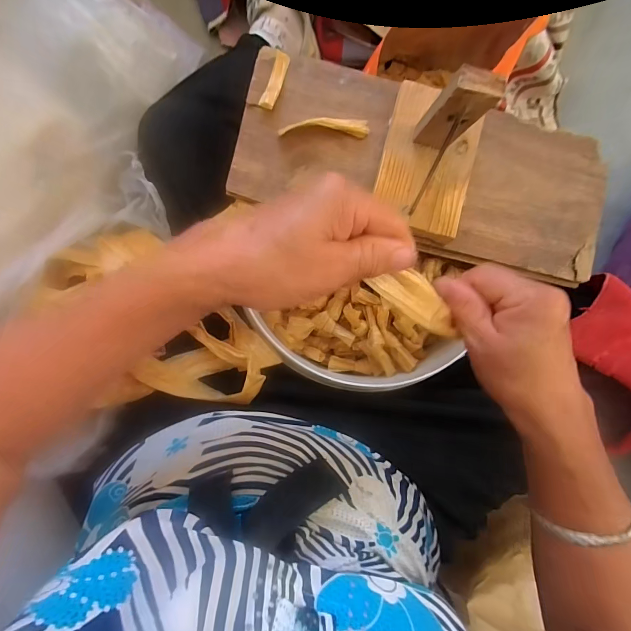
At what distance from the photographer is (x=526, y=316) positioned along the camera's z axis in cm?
21.7

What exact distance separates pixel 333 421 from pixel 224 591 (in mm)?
329

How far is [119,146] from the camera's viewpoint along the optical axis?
0.39 m

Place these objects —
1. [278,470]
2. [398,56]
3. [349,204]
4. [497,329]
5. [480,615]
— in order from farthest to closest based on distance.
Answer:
1. [398,56]
2. [480,615]
3. [278,470]
4. [497,329]
5. [349,204]

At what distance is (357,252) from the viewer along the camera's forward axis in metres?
0.18

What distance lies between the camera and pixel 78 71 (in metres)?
0.35

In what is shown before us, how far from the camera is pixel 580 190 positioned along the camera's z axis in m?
0.37

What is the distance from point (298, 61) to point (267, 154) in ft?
0.33

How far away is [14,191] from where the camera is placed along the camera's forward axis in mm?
342

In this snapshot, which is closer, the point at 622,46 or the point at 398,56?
the point at 398,56

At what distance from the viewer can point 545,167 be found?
375 millimetres

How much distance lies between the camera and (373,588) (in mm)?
209

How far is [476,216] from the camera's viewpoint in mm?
376

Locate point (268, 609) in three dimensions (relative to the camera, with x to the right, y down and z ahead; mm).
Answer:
(-23, 147, 179)

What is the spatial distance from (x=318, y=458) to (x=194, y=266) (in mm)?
195

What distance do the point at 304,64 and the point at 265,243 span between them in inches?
11.43

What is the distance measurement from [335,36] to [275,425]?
0.71 metres

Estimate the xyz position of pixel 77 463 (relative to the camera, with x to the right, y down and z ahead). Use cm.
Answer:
(-23.5, 14.6, 35.5)

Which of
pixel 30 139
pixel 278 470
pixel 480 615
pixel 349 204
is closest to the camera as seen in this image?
pixel 349 204

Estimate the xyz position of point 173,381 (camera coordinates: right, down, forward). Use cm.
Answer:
(-14.5, 6.7, 36.4)

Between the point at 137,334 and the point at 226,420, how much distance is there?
0.15 meters

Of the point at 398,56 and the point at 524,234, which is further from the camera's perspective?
the point at 398,56

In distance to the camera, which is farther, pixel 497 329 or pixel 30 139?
pixel 30 139
